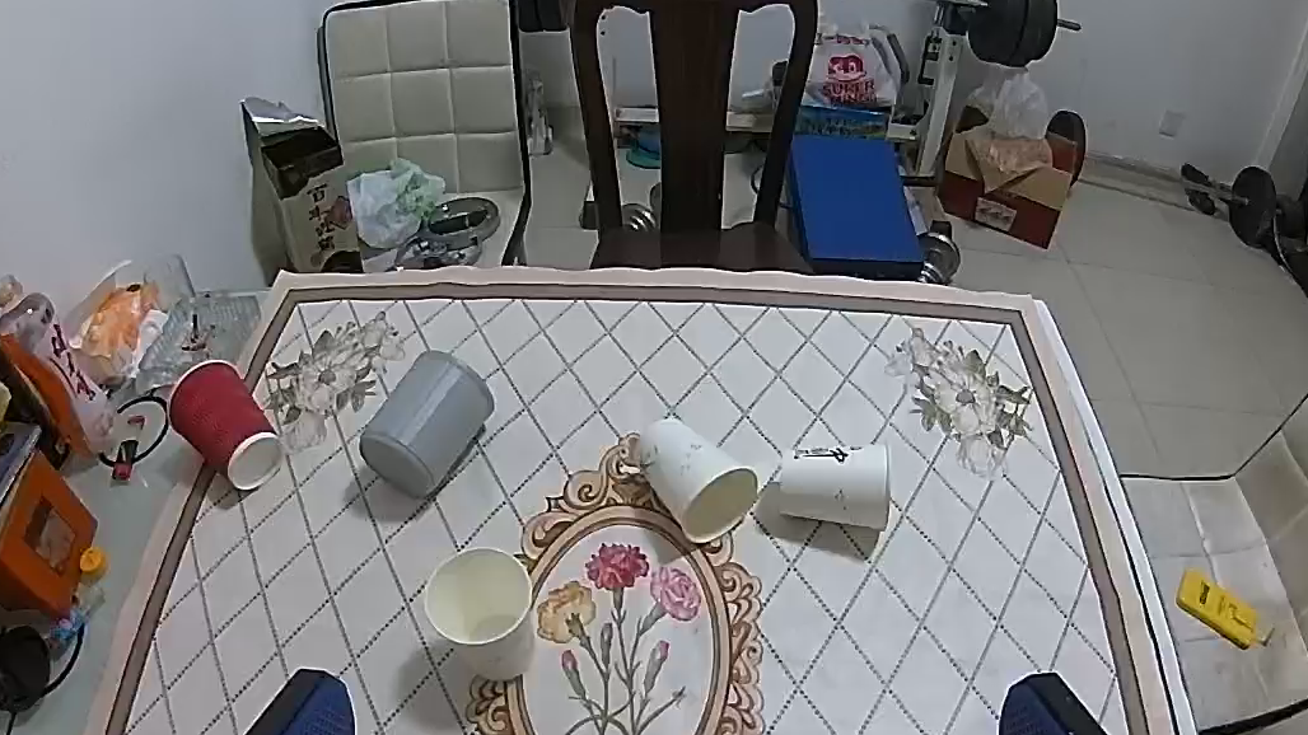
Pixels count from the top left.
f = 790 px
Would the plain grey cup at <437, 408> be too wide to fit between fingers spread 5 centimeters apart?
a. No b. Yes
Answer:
b.
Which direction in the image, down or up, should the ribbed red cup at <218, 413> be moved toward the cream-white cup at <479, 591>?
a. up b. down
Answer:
b.
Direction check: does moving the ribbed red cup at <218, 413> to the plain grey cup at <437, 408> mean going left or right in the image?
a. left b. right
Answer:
b.
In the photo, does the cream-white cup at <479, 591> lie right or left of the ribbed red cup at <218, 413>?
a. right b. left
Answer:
a.
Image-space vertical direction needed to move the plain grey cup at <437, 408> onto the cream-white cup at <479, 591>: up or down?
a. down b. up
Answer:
a.
